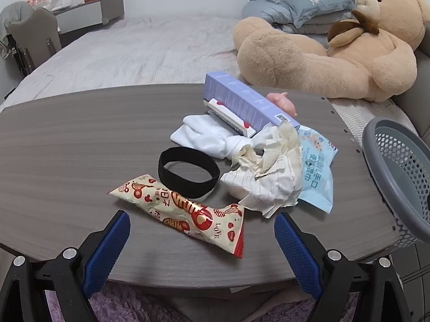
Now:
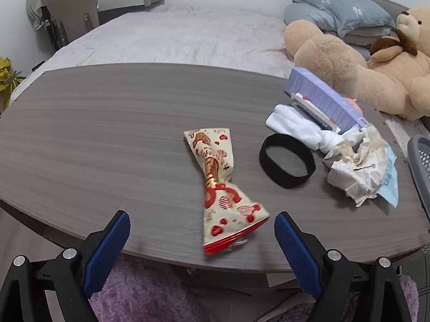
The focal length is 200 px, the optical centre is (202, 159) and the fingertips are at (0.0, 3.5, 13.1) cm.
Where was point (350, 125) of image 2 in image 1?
[262, 126]
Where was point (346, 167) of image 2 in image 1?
[241, 177]
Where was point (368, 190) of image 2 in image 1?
[276, 199]
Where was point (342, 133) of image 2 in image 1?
[253, 135]
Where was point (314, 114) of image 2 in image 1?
[225, 119]
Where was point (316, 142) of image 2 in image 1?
[219, 151]
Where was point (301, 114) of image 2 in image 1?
[215, 121]
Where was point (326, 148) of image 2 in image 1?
[231, 156]
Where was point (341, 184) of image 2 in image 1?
[237, 196]
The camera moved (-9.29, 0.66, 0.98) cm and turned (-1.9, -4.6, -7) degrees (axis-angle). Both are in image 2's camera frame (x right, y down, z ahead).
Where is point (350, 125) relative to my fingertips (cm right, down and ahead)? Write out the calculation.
Match in image 1: (262, 126)
Lens distortion: too large to triangulate
Estimated depth ~ 19.8 cm
Right of the camera ~ 18.4 cm
Down from the camera ~ -4.2 cm
From the fingertips = (right, down, depth) - fingertips = (18.4, -4.2, 19.8) - (0.0, 3.5, 13.1) = (18.4, -7.7, 6.7) cm
Would the fingertips close on that exact spot? no
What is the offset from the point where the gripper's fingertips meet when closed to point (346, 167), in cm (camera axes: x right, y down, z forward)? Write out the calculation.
Match in image 1: (241, 177)
Lens distortion: too large to triangulate
Estimated depth ~ 15.6 cm
Right of the camera ~ 13.8 cm
Down from the camera ~ 0.8 cm
From the fingertips = (right, down, depth) - fingertips = (13.8, 0.8, 15.6) - (0.0, 3.5, 13.1) = (13.8, -2.7, 2.5) cm
Would the fingertips close on that exact spot? no
